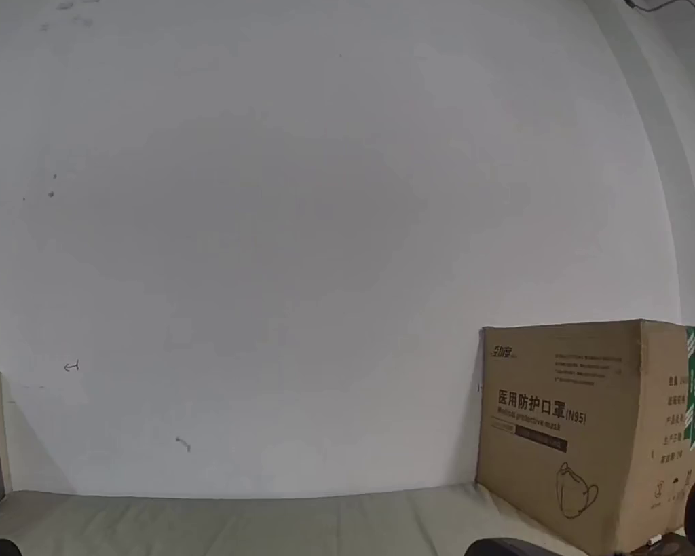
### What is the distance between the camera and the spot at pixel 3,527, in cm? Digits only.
49.6

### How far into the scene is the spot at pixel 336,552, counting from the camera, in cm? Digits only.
66.1

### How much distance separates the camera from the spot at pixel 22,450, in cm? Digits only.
76.8

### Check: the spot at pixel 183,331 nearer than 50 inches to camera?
Yes.

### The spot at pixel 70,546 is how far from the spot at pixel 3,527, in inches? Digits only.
8.5

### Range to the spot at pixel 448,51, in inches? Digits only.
55.5

